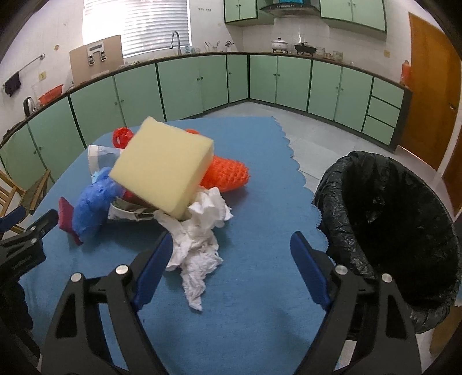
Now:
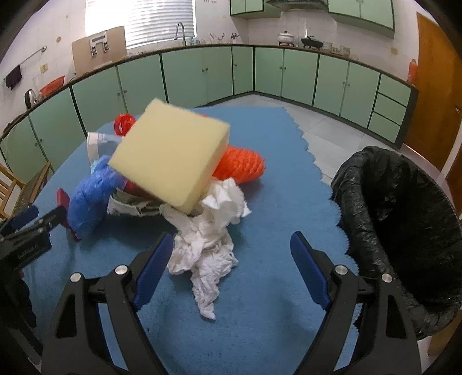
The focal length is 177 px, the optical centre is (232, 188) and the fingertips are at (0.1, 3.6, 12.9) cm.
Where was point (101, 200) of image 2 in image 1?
[103, 207]
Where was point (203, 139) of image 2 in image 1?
[190, 154]
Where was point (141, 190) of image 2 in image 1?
[138, 198]
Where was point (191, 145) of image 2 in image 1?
[180, 160]
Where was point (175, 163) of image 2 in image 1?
[166, 175]
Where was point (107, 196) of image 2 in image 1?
[108, 204]
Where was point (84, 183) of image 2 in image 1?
[87, 191]
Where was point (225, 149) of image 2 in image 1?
[210, 162]
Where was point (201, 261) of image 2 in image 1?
[189, 259]
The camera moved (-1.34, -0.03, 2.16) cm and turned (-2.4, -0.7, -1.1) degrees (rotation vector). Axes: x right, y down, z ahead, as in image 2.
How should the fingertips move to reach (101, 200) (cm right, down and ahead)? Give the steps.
In image 1: (103, 207)
Lens distortion: too large to triangulate
Depth by eye ≈ 14.8 cm
Right of the camera ≈ -13.6 cm
Down from the camera ≈ 1.3 cm
Offset = (right, down, depth) - fingertips = (-13.6, 1.3, 14.8) - (0.1, 3.6, 12.9) = (-13.7, -2.3, 1.9) cm
If I closed now, would that point be between the fingertips? no
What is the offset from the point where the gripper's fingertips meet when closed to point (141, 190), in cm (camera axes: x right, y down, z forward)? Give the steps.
In image 1: (138, 198)
Lens distortion: too large to triangulate
Depth by eye ≈ 15.8 cm
Right of the camera ≈ -8.9 cm
Down from the camera ≈ 0.2 cm
Offset = (right, down, depth) - fingertips = (-8.9, 0.2, 15.8) - (0.1, 3.6, 12.9) = (-9.0, -3.4, 2.9) cm
If I closed now, would that point be between the fingertips? no
